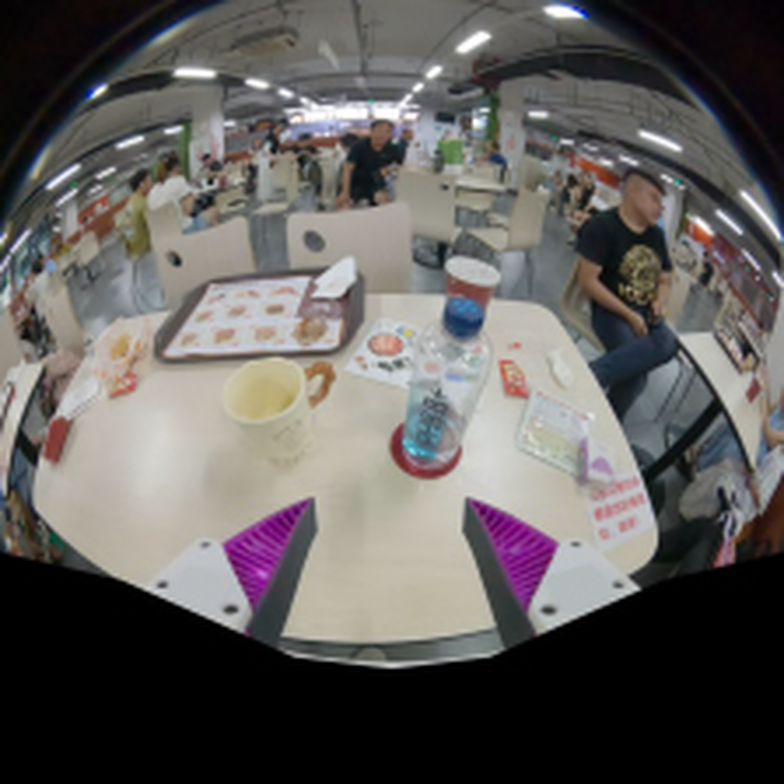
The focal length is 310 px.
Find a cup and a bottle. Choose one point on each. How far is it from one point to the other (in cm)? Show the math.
Cup: at (271, 400), depth: about 36.1 cm
Bottle: at (453, 358), depth: about 21.4 cm
Gap in the image plane: about 19.8 cm
Depth gap = 36.1 - 21.4 = 14.7 cm
Total distance = sqrt(gap in the image plane^2 + depth gap^2) = sqrt(19.8^2 + 14.7^2) = 24.7 cm
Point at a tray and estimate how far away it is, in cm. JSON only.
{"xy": [348, 309], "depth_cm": 55.7}
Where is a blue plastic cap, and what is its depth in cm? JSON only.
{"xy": [463, 320], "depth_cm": 20.4}
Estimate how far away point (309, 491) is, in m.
0.330
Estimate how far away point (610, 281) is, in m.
0.989
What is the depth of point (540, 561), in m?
0.084
